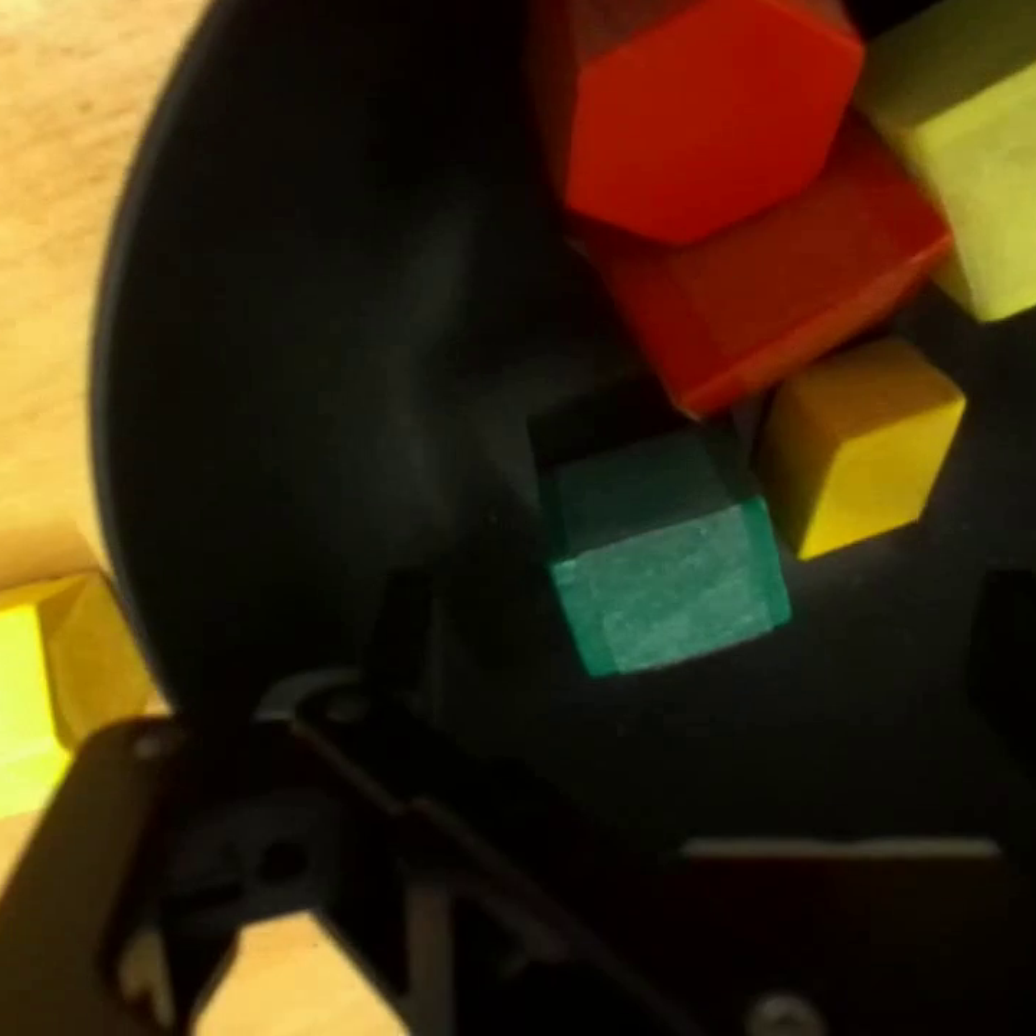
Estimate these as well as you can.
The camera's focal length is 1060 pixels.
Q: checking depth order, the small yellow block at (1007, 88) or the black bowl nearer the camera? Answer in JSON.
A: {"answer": "small yellow block"}
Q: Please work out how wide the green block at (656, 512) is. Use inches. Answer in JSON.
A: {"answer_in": 1.3}
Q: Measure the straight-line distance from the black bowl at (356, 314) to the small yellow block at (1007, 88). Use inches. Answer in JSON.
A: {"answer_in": 3.5}
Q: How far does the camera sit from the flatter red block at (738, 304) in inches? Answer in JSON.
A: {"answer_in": 5.4}
